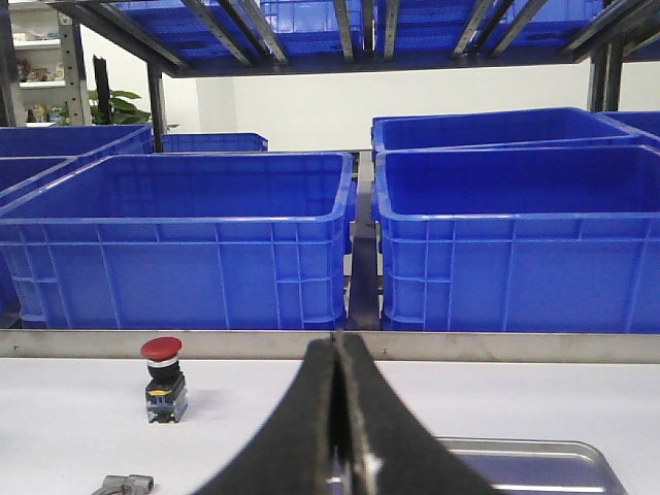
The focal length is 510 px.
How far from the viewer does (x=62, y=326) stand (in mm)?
647

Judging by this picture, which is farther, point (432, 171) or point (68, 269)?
point (432, 171)

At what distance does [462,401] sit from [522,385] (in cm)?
7.6

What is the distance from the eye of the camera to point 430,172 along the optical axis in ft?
2.710

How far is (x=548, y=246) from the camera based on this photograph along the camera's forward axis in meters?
0.544

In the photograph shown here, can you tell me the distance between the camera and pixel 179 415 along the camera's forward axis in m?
0.503

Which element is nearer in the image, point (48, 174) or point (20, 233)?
point (20, 233)

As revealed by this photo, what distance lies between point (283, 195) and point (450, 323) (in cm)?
38.6

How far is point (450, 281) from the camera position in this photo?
1.865 ft

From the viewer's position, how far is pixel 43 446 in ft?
1.540

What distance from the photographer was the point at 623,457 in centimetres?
42.9

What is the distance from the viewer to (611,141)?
31.16 inches

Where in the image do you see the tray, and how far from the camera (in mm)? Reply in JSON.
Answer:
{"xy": [557, 458], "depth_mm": 423}

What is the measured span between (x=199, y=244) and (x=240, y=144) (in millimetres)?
1541

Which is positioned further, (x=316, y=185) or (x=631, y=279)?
(x=316, y=185)

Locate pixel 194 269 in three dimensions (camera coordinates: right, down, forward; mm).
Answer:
(-156, 40, 598)

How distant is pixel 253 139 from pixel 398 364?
1.621 m

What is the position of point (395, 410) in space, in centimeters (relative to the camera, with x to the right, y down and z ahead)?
(1.1, 2.8, 8.1)
